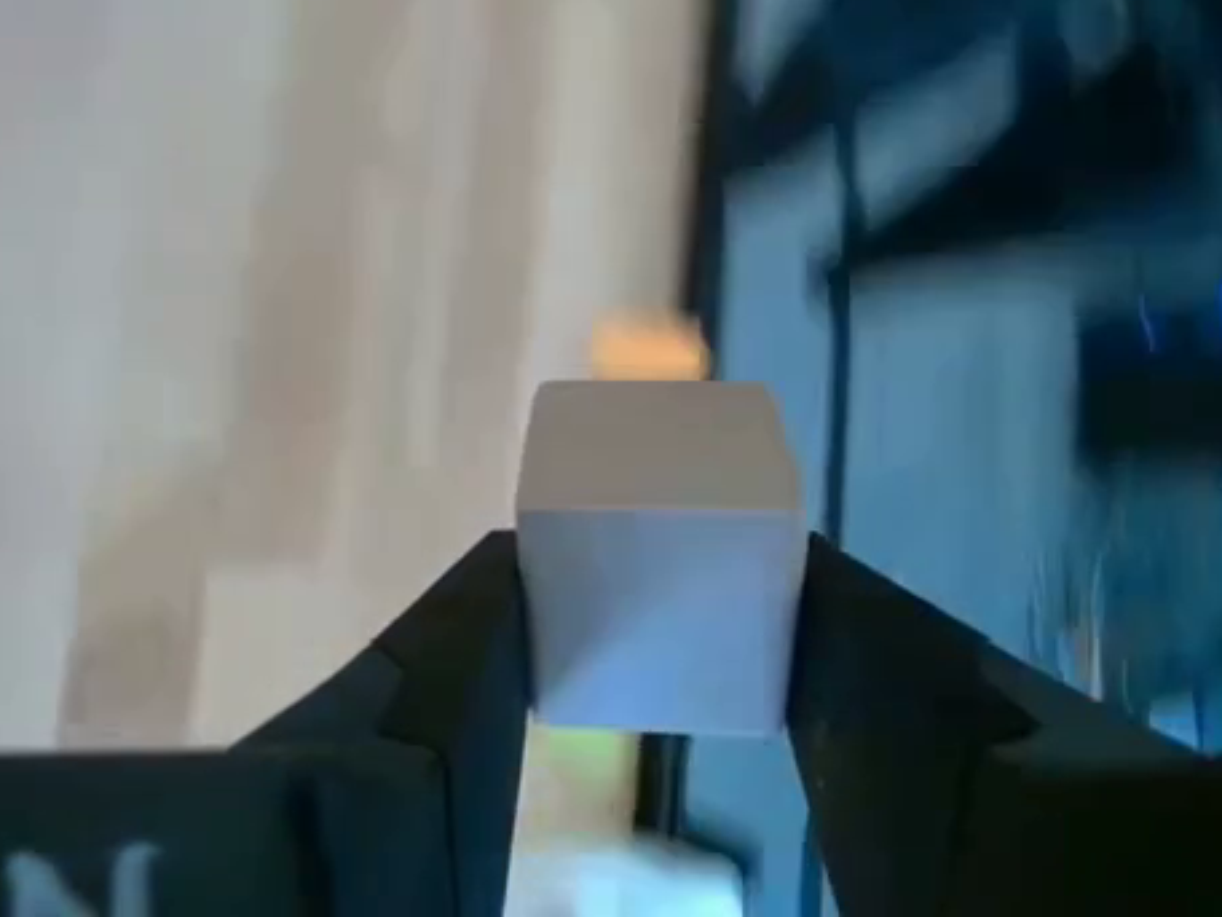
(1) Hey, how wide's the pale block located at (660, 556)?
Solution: roughly 3.0 cm
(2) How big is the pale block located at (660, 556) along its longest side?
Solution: roughly 4.4 cm
